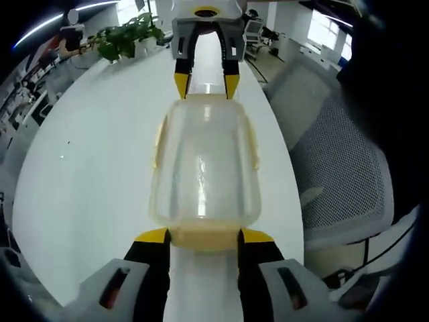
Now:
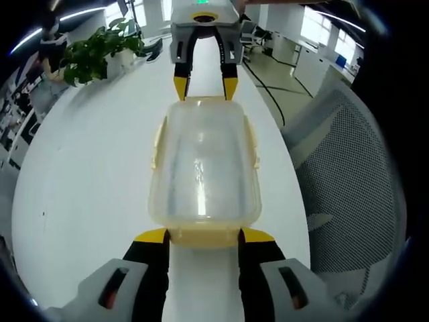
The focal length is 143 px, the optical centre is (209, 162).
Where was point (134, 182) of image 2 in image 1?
[163, 106]
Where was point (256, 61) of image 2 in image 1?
[261, 60]
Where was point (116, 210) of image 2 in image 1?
[147, 121]
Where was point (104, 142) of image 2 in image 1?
[138, 91]
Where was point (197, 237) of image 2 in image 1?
moved
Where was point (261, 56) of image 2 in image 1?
[267, 56]
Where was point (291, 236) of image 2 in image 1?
[270, 140]
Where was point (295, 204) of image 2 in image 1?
[271, 123]
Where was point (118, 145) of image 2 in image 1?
[151, 91]
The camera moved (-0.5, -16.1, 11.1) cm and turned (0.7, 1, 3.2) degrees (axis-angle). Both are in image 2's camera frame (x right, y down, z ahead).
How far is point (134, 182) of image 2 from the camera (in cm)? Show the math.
Same point in image 1: (163, 106)
Lens distortion: too large to triangulate
Depth by eye ~ 21.0 cm
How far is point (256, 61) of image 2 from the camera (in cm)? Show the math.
Same point in image 1: (261, 60)
Lens distortion: too large to triangulate
Depth by eye ~ 236.3 cm
